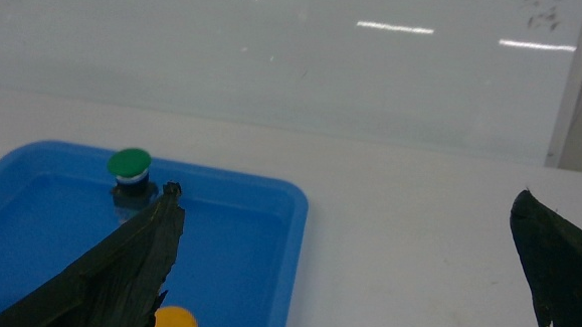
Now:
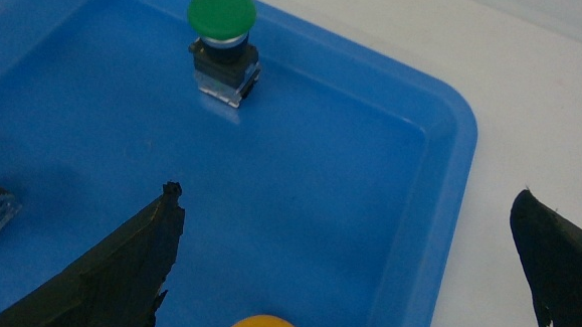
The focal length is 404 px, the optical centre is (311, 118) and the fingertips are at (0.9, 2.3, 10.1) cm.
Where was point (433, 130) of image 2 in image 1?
[282, 213]
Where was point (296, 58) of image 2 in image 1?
[192, 191]
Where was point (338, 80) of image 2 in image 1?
[219, 197]
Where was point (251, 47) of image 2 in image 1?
[152, 183]
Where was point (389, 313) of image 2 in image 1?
[259, 326]
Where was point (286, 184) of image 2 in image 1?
[187, 269]
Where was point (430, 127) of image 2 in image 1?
[280, 211]
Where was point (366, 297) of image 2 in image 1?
out of view
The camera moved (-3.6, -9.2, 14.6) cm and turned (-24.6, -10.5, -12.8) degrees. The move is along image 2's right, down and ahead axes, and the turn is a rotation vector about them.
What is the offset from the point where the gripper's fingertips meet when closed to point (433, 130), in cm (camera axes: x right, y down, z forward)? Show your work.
In image 1: (282, 213)
Lens distortion: small
Corrected for the turn = (282, 213) rotated by (24.6, 10.5, 12.8) degrees = (356, 37)
Shift in y = 37 - 130 = -93 px
Pixels from centre = 37 - 118 = -81 px
Depth = (focal length · move down - pixels from centre · move ahead) / shift = (404 · (-9.2) - (-81) · 14.6) / (-93) = (-3716.8 - (-1182.6)) / (-93) = -2534.2 / (-93) = 27.2 cm
Right of the camera = (x - centre x) · depth / focal length = (433 - 311) · 27.2 / 404 = 8.2 cm
Down from the camera = (y - centre y) · depth / focal length = (130 - 118) · 27.2 / 404 = 0.8 cm
From the fingertips = (right, down, depth) - fingertips = (8.2, 0.8, 27.2) - (0.9, 2.3, 10.1) = (7.3, -1.5, 17.1) cm
Between the fingers? no
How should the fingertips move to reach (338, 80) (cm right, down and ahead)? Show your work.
In image 1: (219, 197)
Lens distortion: small
Corrected for the turn = (219, 197) rotated by (24.6, 10.5, 12.8) degrees = (299, 8)
Shift in y = 8 - 80 = -72 px
Pixels from centre = 8 - 118 = -110 px
Depth = (focal length · move down - pixels from centre · move ahead) / shift = (404 · (-9.2) - (-110) · 14.6) / (-72) = (-3716.8 - (-1606)) / (-72) = -2110.8 / (-72) = 29.3 cm
Right of the camera = (x - centre x) · depth / focal length = (338 - 311) · 29.3 / 404 = 2.0 cm
Down from the camera = (y - centre y) · depth / focal length = (80 - 118) · 29.3 / 404 = -2.8 cm
From the fingertips = (right, down, depth) - fingertips = (2.0, -2.8, 29.3) - (0.9, 2.3, 10.1) = (1.1, -5.1, 19.2) cm
Between the fingers? no
